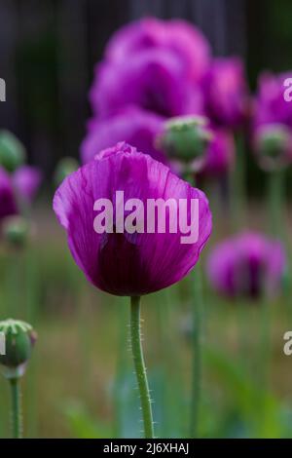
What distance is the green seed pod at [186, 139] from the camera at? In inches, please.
35.2 inches
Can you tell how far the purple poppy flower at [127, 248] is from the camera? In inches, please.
27.2 inches
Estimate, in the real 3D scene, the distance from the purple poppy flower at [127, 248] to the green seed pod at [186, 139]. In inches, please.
8.4 inches
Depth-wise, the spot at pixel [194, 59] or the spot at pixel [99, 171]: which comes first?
the spot at pixel [99, 171]
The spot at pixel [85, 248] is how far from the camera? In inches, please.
27.1 inches
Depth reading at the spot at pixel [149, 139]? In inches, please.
39.9 inches
